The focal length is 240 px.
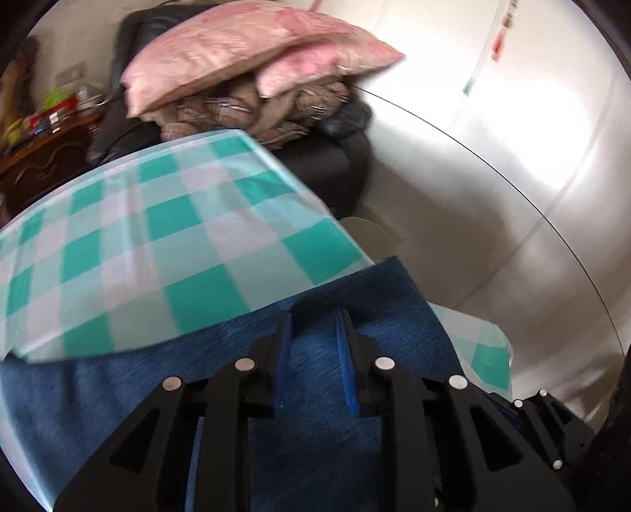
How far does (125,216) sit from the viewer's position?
0.651 feet

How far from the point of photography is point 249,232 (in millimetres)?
219

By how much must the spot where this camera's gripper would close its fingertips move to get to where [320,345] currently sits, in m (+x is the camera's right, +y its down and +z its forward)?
(0.003, 0.010, -0.010)

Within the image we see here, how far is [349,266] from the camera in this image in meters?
0.213

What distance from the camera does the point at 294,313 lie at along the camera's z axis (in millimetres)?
124

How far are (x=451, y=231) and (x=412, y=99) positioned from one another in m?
0.475

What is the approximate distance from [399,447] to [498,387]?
0.780 feet

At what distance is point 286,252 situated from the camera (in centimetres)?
21.2

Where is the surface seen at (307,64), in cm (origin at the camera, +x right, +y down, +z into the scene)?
(-2.0, -52.5, 50.1)

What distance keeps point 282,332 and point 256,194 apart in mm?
193

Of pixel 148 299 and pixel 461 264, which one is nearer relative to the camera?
pixel 148 299

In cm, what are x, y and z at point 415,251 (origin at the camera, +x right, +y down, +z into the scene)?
(39.5, -3.2, 89.8)

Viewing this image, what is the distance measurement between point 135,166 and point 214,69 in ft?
1.003

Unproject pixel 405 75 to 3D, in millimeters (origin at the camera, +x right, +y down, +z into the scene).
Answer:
(307, -620, 604)

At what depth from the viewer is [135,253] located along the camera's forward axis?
17.6 cm

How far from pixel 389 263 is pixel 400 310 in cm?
2.8

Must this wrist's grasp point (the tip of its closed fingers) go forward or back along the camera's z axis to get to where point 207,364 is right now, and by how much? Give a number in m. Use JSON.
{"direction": "back", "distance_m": 0.025}

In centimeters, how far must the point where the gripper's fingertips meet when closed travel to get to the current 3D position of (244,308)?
6.5

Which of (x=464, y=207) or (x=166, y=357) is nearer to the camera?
(x=166, y=357)

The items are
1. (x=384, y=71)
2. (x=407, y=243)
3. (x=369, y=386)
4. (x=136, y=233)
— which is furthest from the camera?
(x=407, y=243)

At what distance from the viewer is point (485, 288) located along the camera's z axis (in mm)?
710

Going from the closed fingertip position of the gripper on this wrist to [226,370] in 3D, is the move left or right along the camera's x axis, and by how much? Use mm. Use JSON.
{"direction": "left", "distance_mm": 30}

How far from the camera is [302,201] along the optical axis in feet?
0.851

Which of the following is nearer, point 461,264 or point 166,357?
point 166,357

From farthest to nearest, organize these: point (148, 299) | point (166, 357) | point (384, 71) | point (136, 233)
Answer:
point (384, 71), point (136, 233), point (148, 299), point (166, 357)

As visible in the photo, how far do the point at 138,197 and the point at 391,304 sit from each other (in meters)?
0.277

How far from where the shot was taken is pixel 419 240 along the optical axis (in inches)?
34.18
